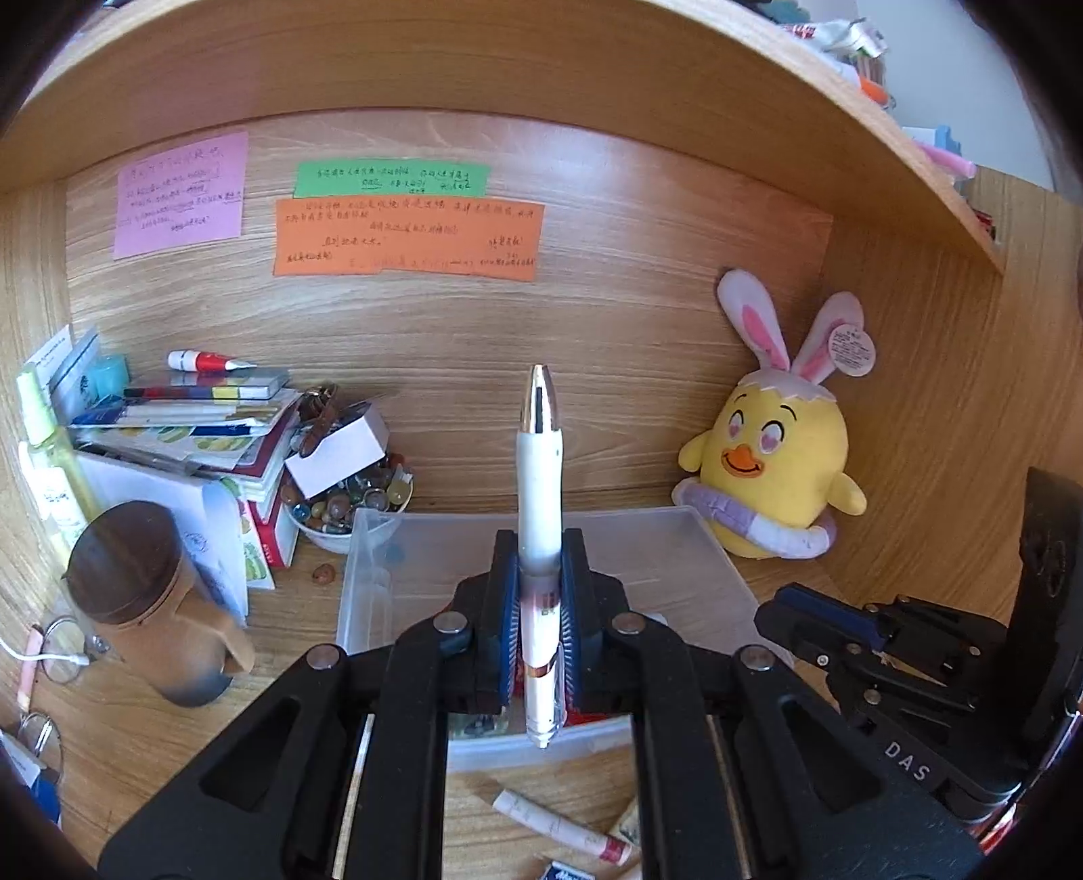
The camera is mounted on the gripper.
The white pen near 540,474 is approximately 1 cm in width.
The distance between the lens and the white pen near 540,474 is 10 cm.
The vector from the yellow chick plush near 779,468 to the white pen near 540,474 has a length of 29 cm.
